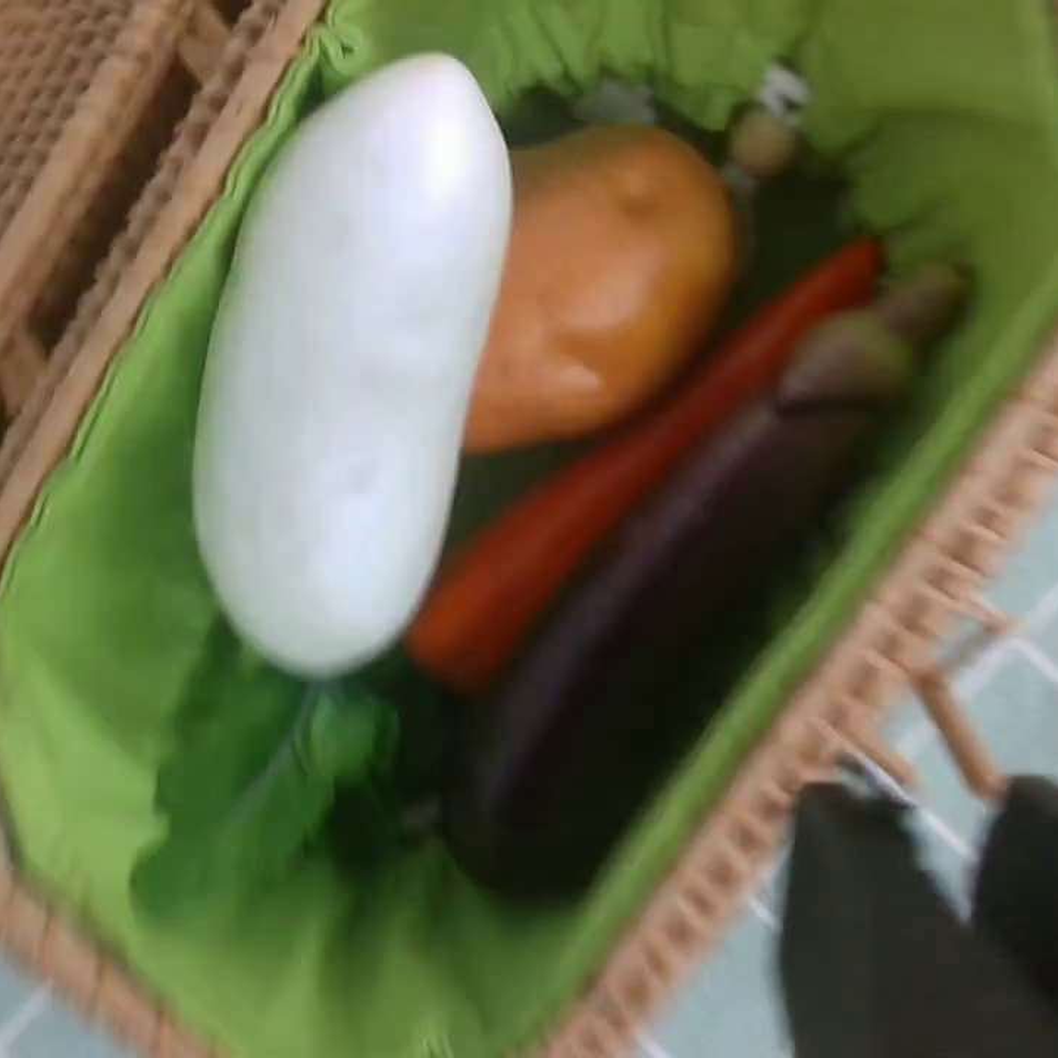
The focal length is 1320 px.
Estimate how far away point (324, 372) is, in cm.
24.7
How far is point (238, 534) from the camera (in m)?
0.268
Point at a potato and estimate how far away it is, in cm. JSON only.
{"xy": [610, 281], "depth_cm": 28.4}
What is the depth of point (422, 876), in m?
0.317
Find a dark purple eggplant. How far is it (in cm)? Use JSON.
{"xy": [661, 634], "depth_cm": 28.3}
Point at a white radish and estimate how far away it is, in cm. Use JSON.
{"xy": [353, 369], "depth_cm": 24.6}
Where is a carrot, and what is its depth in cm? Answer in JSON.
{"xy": [632, 472], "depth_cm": 31.4}
